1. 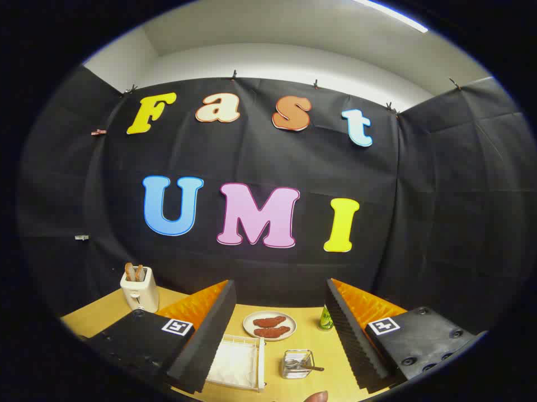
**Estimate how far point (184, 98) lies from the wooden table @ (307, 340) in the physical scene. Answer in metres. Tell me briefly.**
About 1.399 metres apart.

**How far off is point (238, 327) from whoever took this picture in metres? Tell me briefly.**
Approximately 0.529 metres.

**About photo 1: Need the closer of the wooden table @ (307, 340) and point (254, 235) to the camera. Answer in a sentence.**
That's the wooden table @ (307, 340).

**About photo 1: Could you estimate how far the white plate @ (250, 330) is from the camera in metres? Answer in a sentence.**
I'd estimate 0.512 metres.

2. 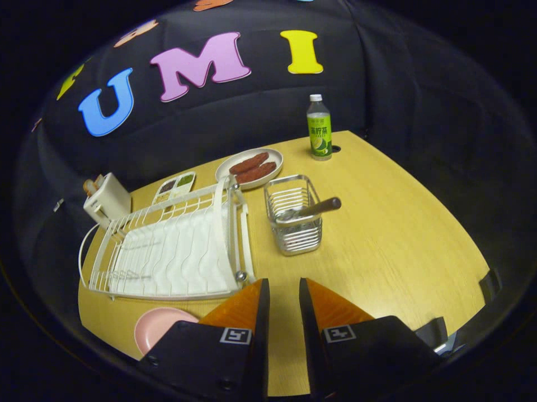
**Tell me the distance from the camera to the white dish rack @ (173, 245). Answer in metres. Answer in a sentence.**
That's 0.361 metres.

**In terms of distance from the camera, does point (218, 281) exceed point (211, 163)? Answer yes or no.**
no

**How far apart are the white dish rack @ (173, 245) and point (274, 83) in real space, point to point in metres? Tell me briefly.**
Estimated: 0.720 metres.

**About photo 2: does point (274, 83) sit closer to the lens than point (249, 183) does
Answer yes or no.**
no

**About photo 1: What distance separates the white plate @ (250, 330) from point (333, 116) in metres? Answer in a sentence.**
That's roughly 1.193 metres.

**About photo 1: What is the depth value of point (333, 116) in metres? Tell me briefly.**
Close to 0.838 metres.

